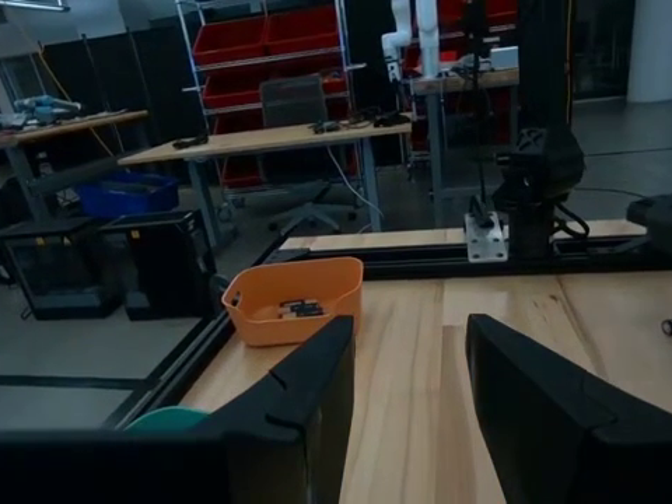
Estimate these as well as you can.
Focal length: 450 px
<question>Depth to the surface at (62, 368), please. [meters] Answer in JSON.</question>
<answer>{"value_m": 2.143}</answer>
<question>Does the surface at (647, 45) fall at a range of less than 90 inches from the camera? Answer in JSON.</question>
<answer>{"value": false}</answer>
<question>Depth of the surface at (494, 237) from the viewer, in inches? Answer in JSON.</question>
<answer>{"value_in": 24.9}</answer>
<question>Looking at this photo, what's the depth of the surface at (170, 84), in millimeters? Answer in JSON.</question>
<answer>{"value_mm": 3846}</answer>
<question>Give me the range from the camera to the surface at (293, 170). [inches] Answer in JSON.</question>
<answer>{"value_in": 132.9}</answer>
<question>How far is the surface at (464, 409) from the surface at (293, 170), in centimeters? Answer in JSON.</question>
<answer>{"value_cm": 312.1}</answer>
